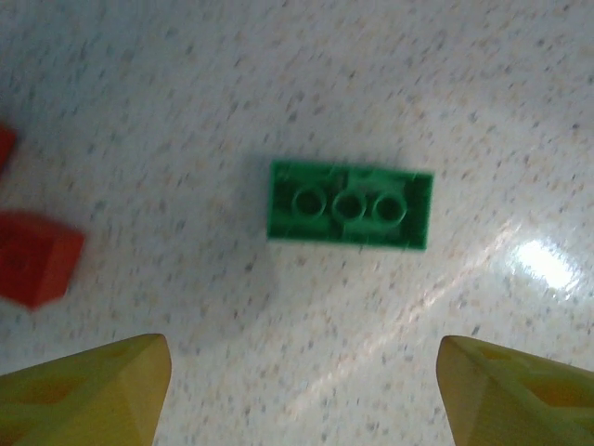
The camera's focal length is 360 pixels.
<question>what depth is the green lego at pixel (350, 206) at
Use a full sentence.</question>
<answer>The green lego at pixel (350, 206) has a depth from the camera of 14.5 cm.</answer>
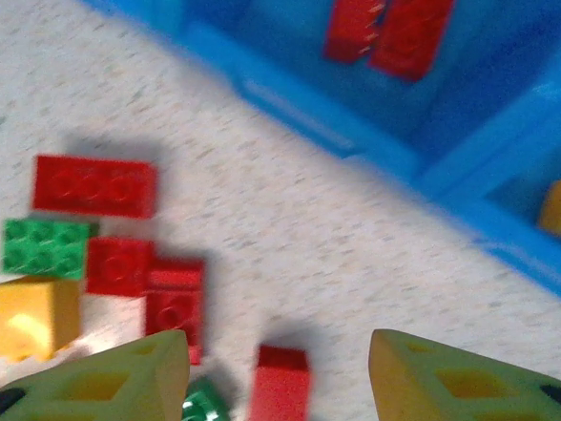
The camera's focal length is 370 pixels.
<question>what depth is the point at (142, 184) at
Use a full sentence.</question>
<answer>The point at (142, 184) has a depth from the camera of 20.5 cm.</answer>
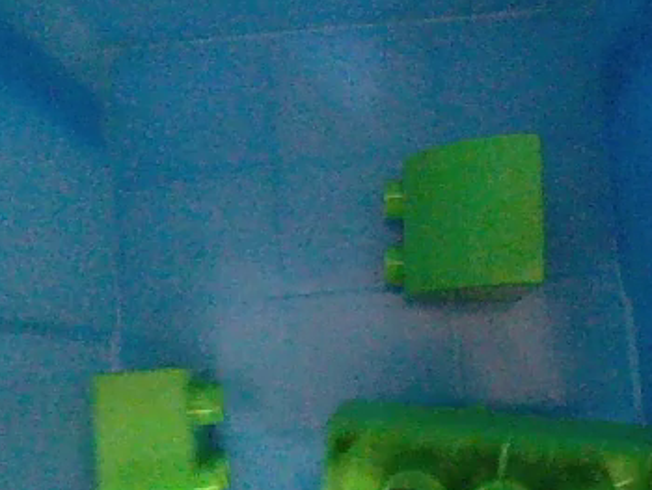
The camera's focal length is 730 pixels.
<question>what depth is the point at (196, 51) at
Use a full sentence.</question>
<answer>The point at (196, 51) has a depth from the camera of 19.1 cm.</answer>
